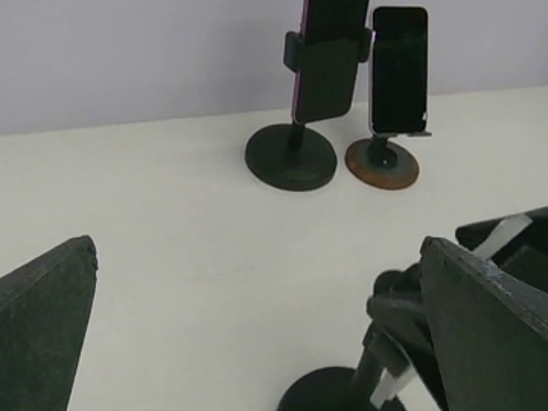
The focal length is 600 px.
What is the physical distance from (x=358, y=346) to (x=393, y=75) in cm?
30.7

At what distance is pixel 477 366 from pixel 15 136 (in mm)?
673

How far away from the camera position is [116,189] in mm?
648

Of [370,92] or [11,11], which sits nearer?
[11,11]

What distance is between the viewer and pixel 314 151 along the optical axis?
2.376 ft

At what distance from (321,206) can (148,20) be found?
28.4 centimetres

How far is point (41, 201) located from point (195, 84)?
0.235m

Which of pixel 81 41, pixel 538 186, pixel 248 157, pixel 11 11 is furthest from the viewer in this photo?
pixel 538 186

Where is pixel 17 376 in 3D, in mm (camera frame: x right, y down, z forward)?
(-44, 30, 103)

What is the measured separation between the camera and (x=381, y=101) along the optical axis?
2.221 ft

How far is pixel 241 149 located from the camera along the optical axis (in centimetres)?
72.8

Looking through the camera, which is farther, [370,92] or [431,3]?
[431,3]

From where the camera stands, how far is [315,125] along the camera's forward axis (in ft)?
2.586

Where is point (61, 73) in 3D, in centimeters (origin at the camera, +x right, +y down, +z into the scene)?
(-23.9, -14.8, 65.9)

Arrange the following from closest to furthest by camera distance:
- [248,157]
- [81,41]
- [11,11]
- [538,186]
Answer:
[11,11] < [81,41] < [248,157] < [538,186]

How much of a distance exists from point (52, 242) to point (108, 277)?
0.236ft

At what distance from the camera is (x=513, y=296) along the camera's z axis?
0.104 m

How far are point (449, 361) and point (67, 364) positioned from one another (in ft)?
0.268

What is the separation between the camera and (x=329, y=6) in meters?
0.545

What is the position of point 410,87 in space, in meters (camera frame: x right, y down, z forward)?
(0.156, -0.135, 0.682)

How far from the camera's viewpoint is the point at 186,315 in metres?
0.547

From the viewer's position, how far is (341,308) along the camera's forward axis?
580 millimetres
